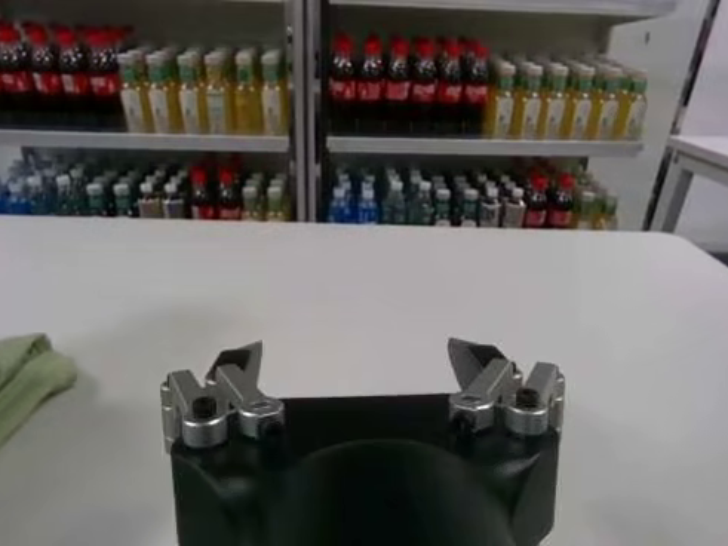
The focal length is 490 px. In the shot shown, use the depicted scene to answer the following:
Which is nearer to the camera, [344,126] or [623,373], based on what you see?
[623,373]

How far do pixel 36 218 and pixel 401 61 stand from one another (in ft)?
3.258

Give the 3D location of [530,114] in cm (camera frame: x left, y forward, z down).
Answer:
(-45.0, 132.8, -42.7)

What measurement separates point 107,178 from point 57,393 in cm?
133.8

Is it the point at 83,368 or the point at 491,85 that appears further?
the point at 491,85

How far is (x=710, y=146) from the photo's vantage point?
1.098m

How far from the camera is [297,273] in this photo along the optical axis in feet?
1.511

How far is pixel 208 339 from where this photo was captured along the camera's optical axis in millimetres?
363

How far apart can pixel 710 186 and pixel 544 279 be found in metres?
2.227

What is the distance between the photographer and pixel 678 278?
485mm

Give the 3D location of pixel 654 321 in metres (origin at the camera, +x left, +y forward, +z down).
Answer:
(-0.246, 0.411, 0.041)

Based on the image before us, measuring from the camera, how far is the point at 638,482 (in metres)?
0.260

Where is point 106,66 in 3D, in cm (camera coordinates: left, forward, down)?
(66.0, 126.1, -52.9)

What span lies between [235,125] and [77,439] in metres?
1.184

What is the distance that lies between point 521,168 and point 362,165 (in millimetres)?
508

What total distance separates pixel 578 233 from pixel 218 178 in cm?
110.3

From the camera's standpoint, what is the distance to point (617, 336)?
388 mm

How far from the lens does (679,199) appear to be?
1.192 meters

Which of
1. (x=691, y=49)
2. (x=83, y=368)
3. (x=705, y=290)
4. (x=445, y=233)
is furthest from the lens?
(x=691, y=49)

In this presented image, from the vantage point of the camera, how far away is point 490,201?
140.9 centimetres

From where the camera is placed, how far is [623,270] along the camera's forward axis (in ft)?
1.620

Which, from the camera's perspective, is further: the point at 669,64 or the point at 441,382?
the point at 669,64

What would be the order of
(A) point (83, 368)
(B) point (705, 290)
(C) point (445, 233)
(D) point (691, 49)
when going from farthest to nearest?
(D) point (691, 49) → (C) point (445, 233) → (B) point (705, 290) → (A) point (83, 368)
